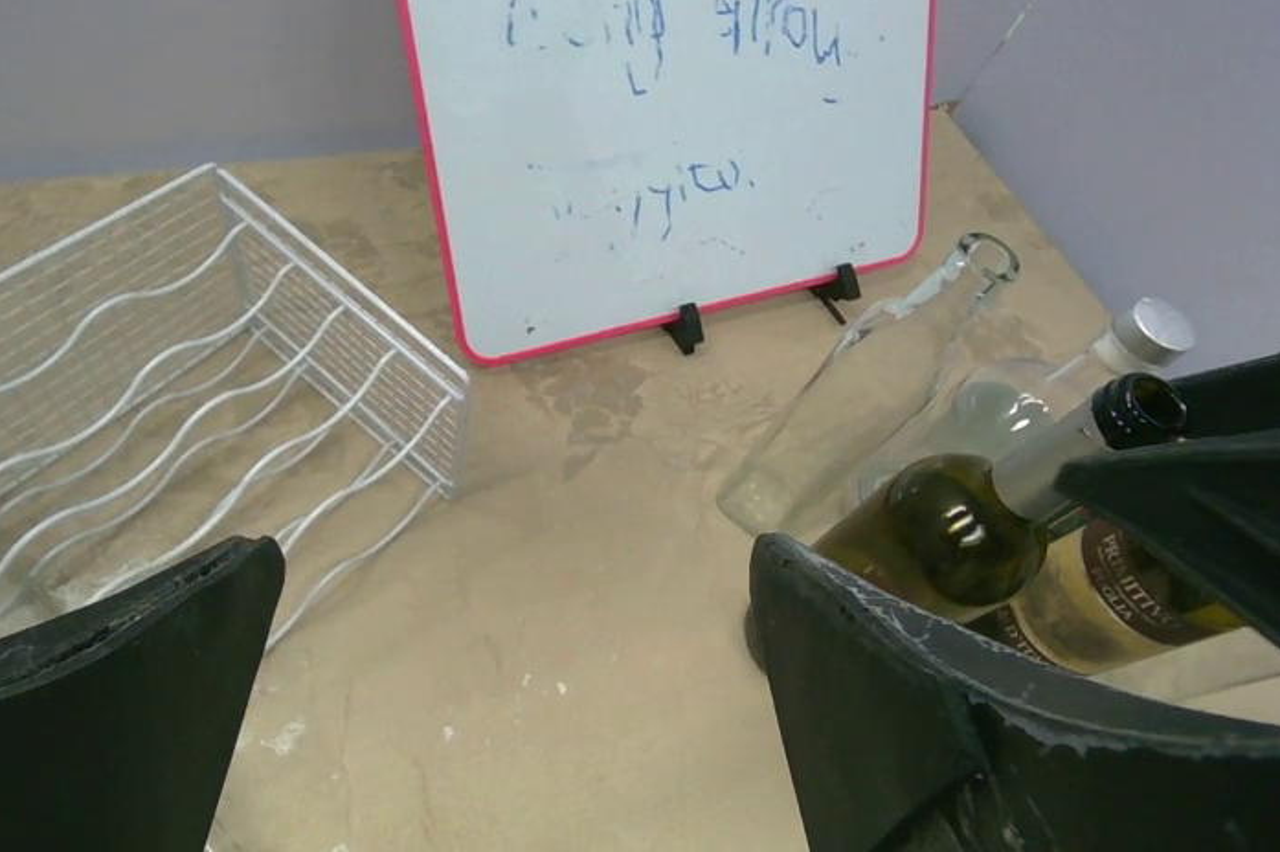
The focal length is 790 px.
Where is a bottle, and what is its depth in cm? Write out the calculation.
Pixel: (873, 384)
Endpoints: (831, 352), (908, 414)
Size in the image = √((908 - 831)² + (414 - 352)²) = 99 px
True size ≈ 5.4 cm
Distance from the camera = focal length · true size / size in the image = 790 · 5.4 / 99 = 43.1 cm
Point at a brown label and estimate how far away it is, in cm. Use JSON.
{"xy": [1121, 590], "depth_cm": 39.2}
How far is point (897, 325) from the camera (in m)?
0.387
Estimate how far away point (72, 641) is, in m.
0.090
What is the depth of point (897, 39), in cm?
60.1
